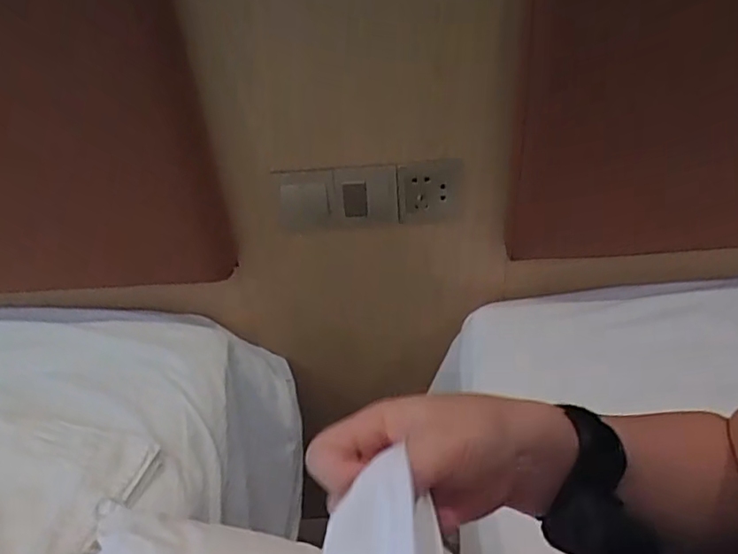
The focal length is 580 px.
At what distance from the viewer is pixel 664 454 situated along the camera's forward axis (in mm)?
378

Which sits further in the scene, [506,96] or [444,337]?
[444,337]

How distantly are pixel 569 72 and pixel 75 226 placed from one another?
804 millimetres

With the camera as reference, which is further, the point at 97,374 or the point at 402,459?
the point at 97,374

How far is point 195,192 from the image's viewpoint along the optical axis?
867 millimetres

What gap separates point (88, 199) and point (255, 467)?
1.635 feet

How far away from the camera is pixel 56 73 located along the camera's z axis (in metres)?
0.80

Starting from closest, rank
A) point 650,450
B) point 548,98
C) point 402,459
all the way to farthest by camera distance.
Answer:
point 402,459 → point 650,450 → point 548,98

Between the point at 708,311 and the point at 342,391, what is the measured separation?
57.7cm

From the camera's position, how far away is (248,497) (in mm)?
827

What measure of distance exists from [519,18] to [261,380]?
681 millimetres

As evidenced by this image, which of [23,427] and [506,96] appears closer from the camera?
[506,96]

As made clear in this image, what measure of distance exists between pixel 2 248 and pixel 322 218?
0.58m

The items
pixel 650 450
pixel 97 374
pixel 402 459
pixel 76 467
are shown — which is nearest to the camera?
pixel 402 459

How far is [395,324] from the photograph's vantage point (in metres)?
0.96

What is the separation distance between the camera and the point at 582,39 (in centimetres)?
48.3

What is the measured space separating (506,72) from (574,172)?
224mm

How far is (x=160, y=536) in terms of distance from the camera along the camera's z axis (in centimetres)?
45.0

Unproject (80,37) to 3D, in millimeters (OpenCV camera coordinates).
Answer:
(-371, -308, 750)

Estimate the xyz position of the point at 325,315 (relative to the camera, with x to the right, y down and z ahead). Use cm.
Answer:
(-7.2, 6.3, 95.9)

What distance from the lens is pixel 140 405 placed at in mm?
771

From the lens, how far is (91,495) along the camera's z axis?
65.5 centimetres

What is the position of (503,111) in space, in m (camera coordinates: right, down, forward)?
(0.141, -0.173, 0.608)
